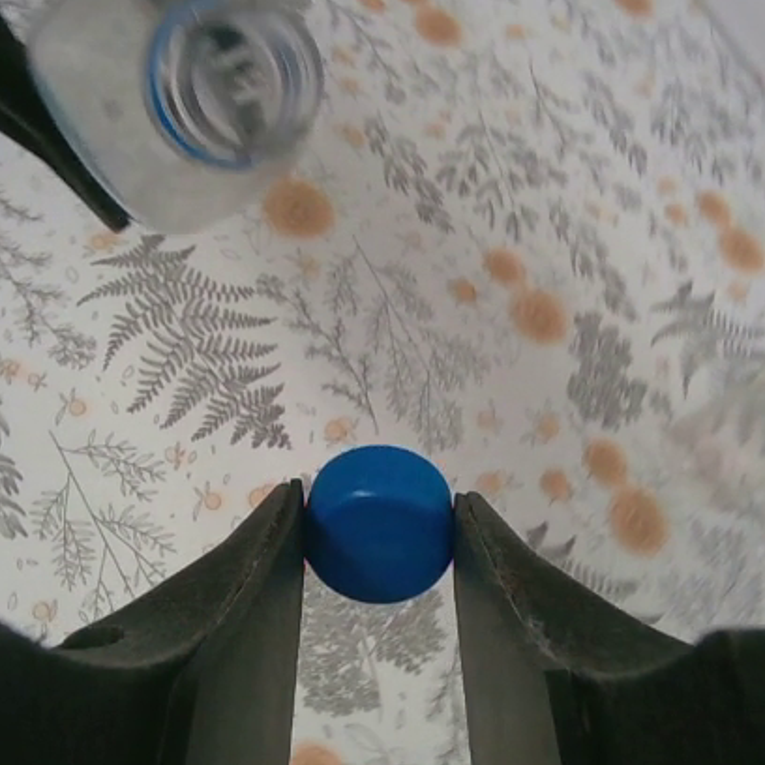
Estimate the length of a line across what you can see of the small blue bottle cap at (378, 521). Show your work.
Physical span ≈ 3.1 cm
Endpoints: (378, 447), (378, 602)
Span in pixels = 602 − 447 = 155 px
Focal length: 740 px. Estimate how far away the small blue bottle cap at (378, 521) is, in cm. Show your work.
Depth = focal length × physical span / span in pixels = 740 × 3.1 / 155 = 14.8 cm
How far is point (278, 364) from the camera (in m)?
0.434
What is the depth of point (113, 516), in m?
0.379
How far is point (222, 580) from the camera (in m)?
0.095
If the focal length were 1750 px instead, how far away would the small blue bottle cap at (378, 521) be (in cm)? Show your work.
Depth = focal length × physical span / span in pixels = 1750 × 3.1 / 155 = 35.0 cm
